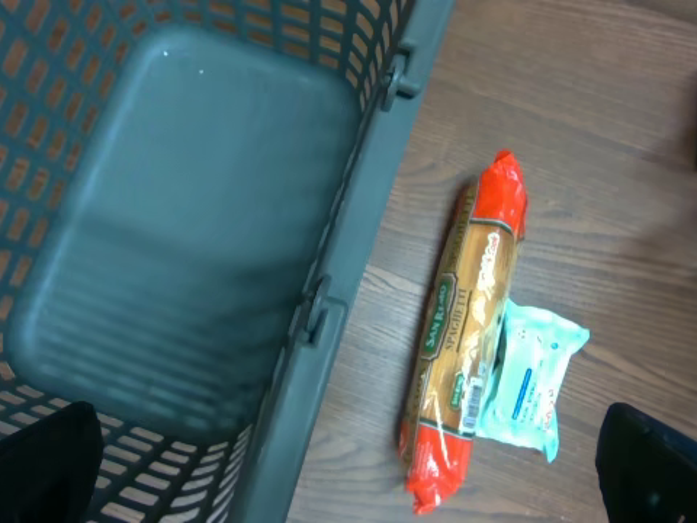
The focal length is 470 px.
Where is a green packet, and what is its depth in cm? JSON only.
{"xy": [540, 339], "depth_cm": 42.3}
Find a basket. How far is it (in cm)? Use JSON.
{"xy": [141, 150], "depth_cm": 44.1}
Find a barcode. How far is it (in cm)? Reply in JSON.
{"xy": [474, 406], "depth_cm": 38.8}
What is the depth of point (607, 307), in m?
0.463
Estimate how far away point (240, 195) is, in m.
0.439
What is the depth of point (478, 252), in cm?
40.8
